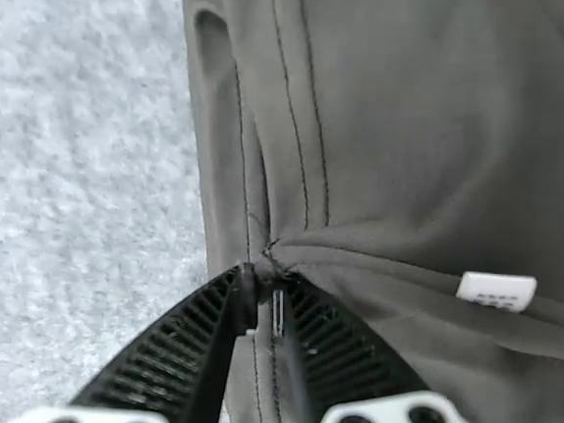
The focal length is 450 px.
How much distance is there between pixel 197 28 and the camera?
119 mm

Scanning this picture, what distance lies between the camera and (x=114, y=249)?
14.6cm

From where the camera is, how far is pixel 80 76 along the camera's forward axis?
0.128 metres

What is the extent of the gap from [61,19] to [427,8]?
99 millimetres

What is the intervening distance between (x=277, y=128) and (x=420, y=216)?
1.94 inches

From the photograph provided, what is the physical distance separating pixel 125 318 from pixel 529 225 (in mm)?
132

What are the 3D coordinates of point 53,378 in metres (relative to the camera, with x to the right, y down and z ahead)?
(-0.083, 0.061, 0.164)

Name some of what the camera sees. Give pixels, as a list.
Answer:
- small white label (497,290)

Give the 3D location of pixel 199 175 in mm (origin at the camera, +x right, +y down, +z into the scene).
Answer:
(-25, -11, 135)

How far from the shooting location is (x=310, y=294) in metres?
0.113

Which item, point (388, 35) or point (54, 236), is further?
point (54, 236)

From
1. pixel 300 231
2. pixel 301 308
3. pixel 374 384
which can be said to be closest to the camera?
pixel 374 384

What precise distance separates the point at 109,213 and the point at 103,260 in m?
0.017

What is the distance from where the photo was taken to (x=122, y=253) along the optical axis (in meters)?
0.146

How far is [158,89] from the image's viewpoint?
129mm

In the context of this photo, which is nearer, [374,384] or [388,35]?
[374,384]

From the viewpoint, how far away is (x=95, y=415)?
0.073m

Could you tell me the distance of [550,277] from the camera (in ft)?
0.444
